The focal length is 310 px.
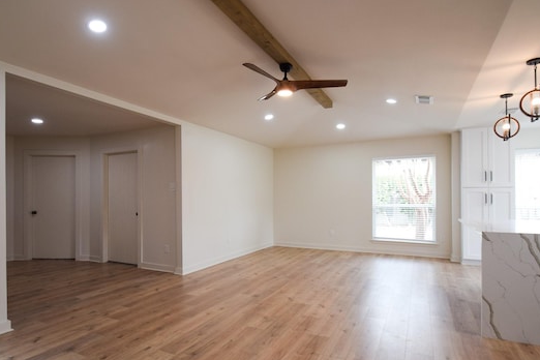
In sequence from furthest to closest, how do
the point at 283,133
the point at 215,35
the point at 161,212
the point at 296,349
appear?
the point at 283,133 → the point at 161,212 → the point at 215,35 → the point at 296,349

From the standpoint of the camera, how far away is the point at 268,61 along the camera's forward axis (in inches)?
141

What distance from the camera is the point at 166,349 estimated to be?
8.25 ft

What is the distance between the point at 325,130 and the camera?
257 inches

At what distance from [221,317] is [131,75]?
110 inches

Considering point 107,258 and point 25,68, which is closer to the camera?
point 25,68

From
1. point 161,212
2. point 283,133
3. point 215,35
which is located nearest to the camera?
point 215,35

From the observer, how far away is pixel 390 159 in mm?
6835

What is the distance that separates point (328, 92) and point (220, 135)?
7.41 feet

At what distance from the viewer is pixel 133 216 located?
5747mm

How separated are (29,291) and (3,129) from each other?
2.36m

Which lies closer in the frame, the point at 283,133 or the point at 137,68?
the point at 137,68

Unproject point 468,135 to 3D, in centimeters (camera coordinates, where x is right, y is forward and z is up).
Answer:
(359, 591, 81)

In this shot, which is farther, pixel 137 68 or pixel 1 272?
pixel 137 68

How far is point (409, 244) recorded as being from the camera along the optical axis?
259 inches

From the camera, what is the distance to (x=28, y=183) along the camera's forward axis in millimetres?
6156

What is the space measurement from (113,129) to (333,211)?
4.89 m

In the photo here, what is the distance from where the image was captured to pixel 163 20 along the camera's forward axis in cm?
270

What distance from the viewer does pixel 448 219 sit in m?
6.30

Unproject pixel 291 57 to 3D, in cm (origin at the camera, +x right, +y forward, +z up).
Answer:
(23, 348, 134)

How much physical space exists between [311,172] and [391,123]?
218 centimetres

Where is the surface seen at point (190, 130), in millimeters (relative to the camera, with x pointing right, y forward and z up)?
(-1337, 5243, 823)

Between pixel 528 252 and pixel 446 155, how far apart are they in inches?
156
